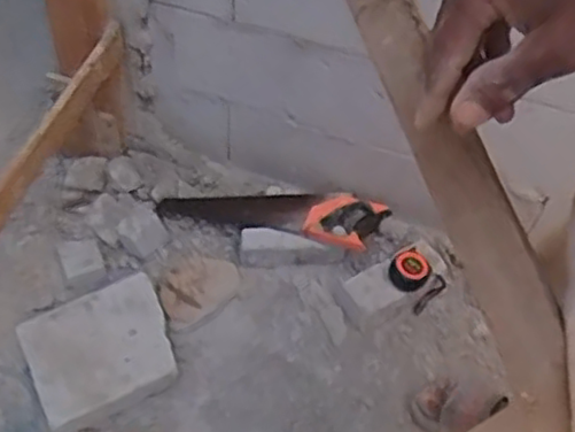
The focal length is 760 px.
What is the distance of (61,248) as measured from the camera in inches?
56.61

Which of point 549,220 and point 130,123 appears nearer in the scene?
point 549,220

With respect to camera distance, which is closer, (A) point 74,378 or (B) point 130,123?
(A) point 74,378

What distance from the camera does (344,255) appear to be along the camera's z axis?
4.927 ft

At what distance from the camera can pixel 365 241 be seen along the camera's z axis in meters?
1.479

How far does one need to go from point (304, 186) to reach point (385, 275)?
0.267 metres

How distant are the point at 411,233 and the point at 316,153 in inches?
10.10

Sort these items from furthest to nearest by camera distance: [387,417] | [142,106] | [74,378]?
1. [142,106]
2. [387,417]
3. [74,378]

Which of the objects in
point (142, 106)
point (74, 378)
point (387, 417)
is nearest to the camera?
point (74, 378)

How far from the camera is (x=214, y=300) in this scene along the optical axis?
4.749ft

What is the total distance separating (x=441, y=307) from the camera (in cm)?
150.7

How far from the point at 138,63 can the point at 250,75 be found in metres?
0.226

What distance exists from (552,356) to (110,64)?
42.76 inches

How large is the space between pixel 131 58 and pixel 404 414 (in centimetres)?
82.5

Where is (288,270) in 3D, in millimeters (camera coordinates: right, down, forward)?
(0, 105, 1503)

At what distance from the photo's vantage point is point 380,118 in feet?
4.762

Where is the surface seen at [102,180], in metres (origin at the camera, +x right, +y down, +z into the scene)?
(-0.394, -0.075, 1.588)

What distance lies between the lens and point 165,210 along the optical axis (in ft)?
5.079

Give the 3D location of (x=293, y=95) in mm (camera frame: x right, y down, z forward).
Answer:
(9, -229, 1441)

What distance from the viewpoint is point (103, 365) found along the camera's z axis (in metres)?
1.281

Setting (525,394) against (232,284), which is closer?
(525,394)

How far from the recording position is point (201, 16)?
4.229 ft

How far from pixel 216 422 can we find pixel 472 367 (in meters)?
0.469
